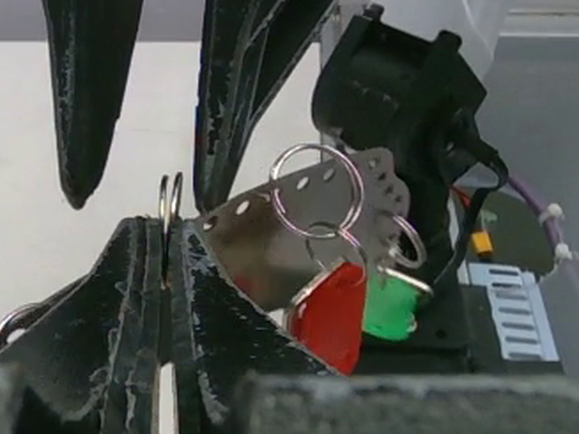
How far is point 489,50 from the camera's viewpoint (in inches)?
16.70

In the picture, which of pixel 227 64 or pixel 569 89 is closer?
pixel 227 64

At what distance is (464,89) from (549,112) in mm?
231

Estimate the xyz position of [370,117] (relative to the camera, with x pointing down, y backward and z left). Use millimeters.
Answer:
(-54, -419, -42)

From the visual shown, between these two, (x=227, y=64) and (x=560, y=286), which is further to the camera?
(x=560, y=286)

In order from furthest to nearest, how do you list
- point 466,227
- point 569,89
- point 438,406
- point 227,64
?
point 569,89 > point 466,227 > point 227,64 > point 438,406

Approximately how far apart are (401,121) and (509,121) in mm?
239

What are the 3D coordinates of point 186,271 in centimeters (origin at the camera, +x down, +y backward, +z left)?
(0.8, -11.1, 1.5)

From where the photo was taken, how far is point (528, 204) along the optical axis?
0.550 m

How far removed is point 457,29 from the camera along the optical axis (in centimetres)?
40.8

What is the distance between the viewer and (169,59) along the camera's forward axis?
0.676m

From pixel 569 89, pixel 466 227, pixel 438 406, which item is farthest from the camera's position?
pixel 569 89

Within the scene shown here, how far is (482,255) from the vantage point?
1.698ft

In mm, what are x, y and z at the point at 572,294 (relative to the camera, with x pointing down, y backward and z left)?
(45, -495, -167)

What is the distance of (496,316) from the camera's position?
18.85 inches

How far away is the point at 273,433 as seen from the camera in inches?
1.32

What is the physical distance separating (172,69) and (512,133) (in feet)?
0.931

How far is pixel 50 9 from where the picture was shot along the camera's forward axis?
0.513 ft

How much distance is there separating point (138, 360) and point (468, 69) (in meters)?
0.363

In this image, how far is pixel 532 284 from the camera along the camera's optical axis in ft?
1.640

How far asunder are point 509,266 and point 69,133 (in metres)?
0.393

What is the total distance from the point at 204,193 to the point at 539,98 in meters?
0.527

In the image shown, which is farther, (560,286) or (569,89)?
(569,89)
